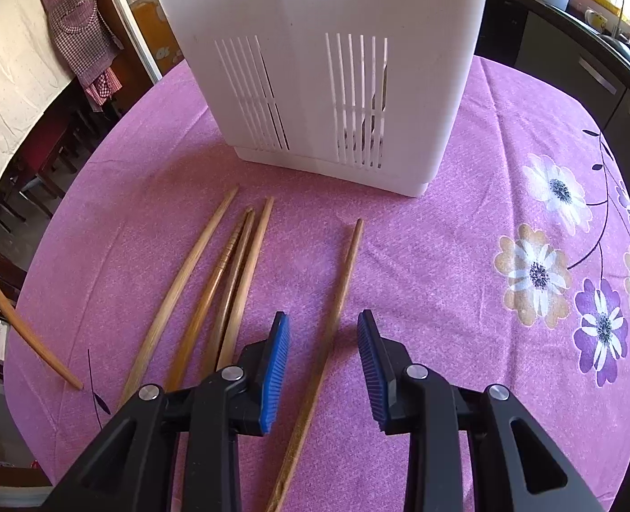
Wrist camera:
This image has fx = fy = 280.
### At what distance from the camera does the pink flowered cloth at [480, 250] appear in cm?
About 13.7cm

### How far off is the single dark chopstick at [339, 299] from whoever took this picture in cm?
About 13.3cm

### How far is the holder at [322, 56] from where the picture was taken in cm?
About 8.9cm

### Let me know the depth of the spot at pixel [160, 299]. (in cm)
About 14.9cm

### Does the spot at pixel [325, 17] sit beyond the 12cm mark from the camera? Reply YES or NO.
NO

### What's the distance from my viewpoint to the spot at pixel [150, 216] in cm?
About 17.7cm

### Which is closer: the spot at pixel [255, 178], the spot at pixel [466, 206]?
The spot at pixel [466, 206]

